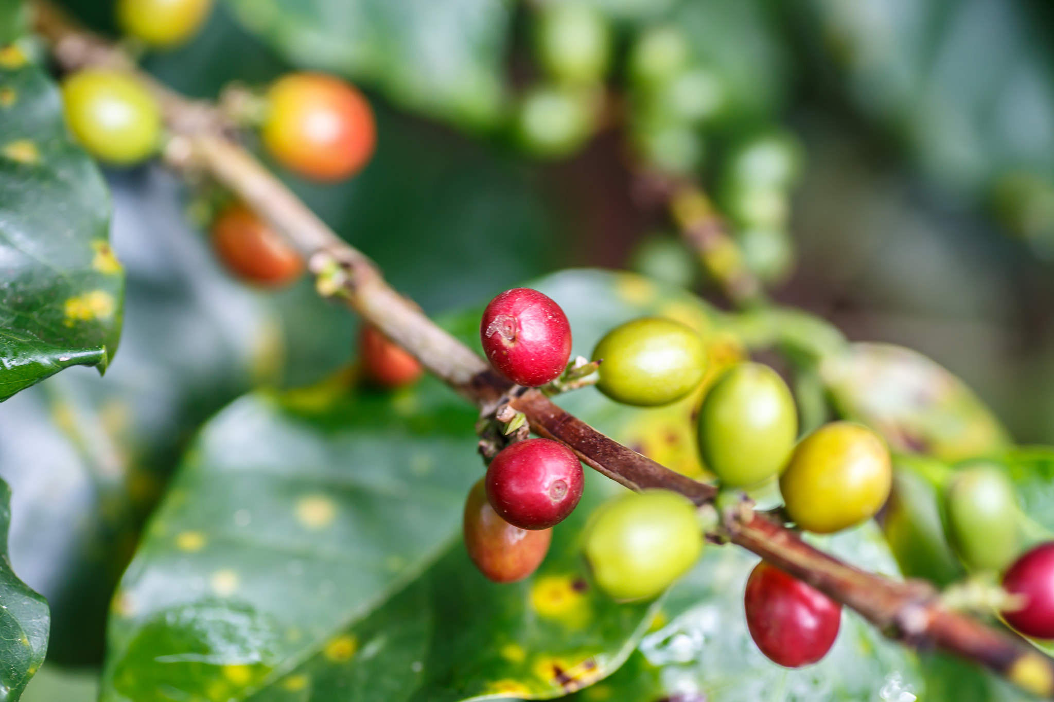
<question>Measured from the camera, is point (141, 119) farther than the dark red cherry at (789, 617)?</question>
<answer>Yes.</answer>
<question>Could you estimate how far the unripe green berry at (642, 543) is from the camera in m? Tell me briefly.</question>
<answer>0.126m from the camera.</answer>
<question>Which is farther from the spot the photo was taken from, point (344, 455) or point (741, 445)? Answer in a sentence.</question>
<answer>That would be point (344, 455).</answer>
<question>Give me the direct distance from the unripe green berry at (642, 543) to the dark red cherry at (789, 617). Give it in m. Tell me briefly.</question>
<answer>About 0.024m apart.</answer>
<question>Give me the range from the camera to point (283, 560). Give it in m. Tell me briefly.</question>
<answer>Roughly 0.185m from the viewpoint.</answer>
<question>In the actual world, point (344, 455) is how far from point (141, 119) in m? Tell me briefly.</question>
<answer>~0.073m</answer>
